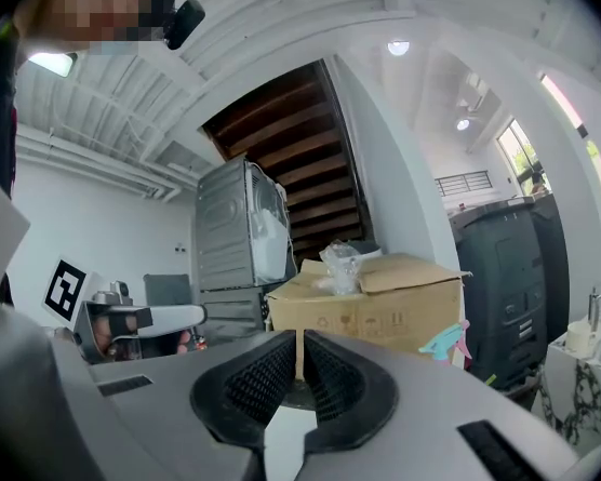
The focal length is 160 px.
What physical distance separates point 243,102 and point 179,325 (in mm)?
1952

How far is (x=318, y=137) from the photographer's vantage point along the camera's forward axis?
5.049 feet

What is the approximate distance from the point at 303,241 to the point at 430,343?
95.40 inches

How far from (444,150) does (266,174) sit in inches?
96.20

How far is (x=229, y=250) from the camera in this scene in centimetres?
90.0

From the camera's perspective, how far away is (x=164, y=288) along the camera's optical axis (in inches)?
64.72

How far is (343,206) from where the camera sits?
207.7 cm

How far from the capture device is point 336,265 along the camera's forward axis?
53.9 centimetres

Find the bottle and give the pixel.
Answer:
(446, 343)

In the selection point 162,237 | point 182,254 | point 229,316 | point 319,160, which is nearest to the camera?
point 229,316

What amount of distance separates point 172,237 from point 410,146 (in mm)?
2861

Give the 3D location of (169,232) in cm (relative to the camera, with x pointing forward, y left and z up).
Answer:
(206.7, 195.5, 12.9)

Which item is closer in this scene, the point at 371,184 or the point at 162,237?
the point at 371,184

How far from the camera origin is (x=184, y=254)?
2.219m

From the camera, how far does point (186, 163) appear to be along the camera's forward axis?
1859 millimetres

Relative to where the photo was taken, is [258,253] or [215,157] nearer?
[258,253]

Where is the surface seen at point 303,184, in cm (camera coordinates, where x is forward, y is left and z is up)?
(192.7, -3.1, 68.2)

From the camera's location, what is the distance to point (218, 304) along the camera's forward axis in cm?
88.5
